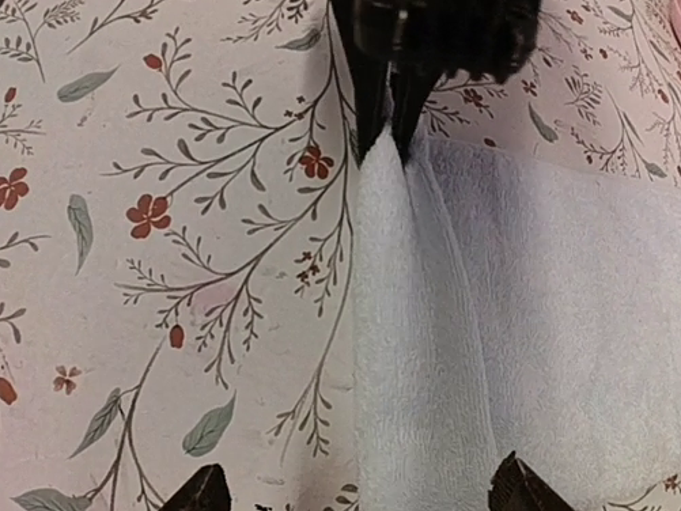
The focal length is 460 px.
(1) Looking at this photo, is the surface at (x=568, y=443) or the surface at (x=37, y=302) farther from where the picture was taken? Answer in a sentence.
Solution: The surface at (x=568, y=443) is further.
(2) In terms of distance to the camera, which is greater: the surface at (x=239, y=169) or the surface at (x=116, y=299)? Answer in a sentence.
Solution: The surface at (x=239, y=169) is the farther one.
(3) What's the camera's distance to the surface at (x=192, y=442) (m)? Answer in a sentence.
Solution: The depth is 0.148 meters.
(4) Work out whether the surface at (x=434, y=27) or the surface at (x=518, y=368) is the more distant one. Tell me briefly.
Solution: Looks like the surface at (x=518, y=368).
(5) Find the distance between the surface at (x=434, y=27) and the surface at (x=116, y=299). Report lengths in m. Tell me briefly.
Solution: Close to 0.141 meters.
